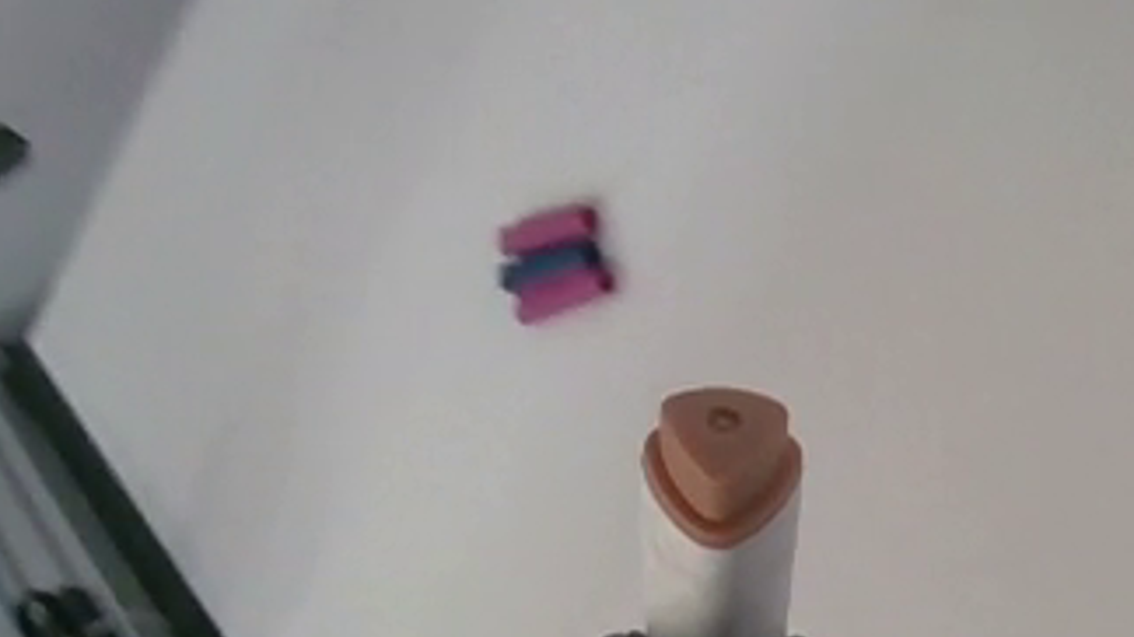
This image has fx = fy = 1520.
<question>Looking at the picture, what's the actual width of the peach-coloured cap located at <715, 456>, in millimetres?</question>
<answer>13 mm</answer>
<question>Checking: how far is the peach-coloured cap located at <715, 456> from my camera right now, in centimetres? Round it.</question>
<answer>12 cm</answer>
